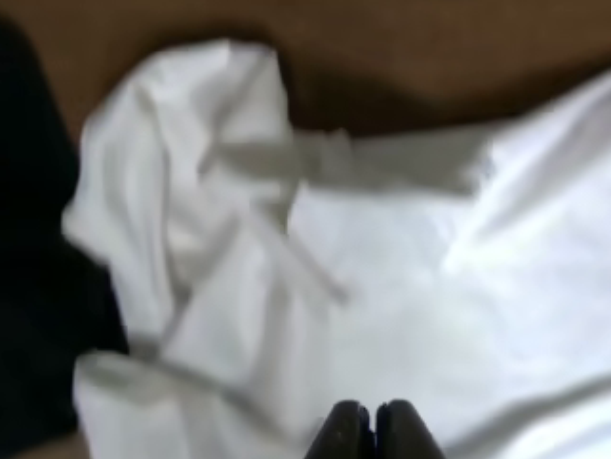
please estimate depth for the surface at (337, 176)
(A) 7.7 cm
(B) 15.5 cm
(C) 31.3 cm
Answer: (C) 31.3 cm
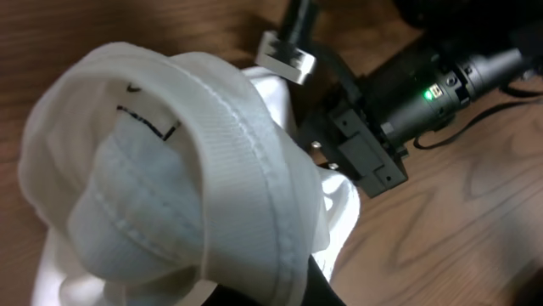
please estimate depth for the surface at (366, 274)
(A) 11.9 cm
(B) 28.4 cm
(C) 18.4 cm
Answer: (B) 28.4 cm
